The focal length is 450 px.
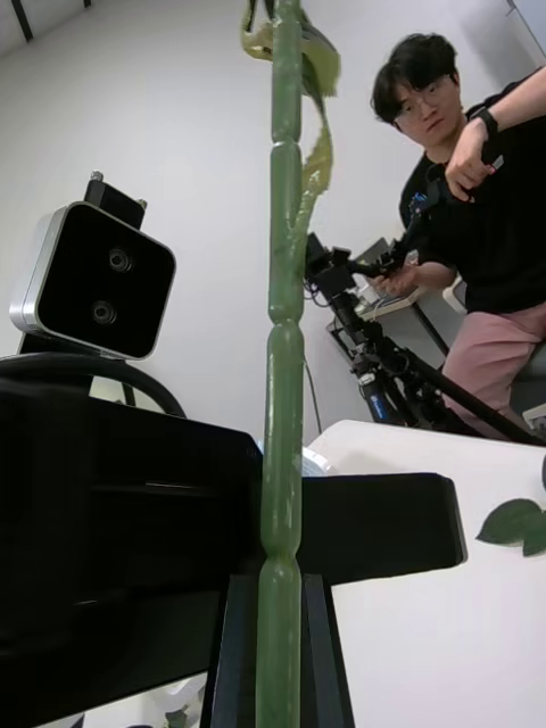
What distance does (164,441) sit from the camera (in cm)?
12.2

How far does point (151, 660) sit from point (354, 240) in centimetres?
277.1

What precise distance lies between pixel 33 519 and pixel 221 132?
2833mm

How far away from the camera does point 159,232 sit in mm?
2457

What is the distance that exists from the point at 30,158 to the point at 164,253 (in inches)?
106.38

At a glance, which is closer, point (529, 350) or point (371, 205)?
point (529, 350)

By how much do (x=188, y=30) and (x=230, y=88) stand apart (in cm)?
39.5

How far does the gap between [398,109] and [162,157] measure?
1.763 metres

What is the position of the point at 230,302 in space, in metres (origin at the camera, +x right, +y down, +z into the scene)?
(-0.209, -0.359, 2.533)

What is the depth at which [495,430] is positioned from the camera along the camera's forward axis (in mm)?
1129

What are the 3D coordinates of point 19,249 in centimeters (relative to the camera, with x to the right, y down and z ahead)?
(-127.6, -59.9, 228.9)

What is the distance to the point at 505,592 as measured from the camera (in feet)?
1.351

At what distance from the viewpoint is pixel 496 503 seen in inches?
20.14

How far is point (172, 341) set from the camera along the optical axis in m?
2.442

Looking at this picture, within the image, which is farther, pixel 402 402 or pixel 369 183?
pixel 369 183

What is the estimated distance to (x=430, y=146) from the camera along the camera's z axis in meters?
1.127

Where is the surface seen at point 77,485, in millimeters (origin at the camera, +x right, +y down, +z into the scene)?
(-42, 27, 100)

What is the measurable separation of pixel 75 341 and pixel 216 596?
3.34 inches

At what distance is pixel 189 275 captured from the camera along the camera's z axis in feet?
8.143

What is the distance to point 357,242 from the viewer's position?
2.697 meters

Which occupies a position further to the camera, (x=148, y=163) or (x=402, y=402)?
(x=148, y=163)
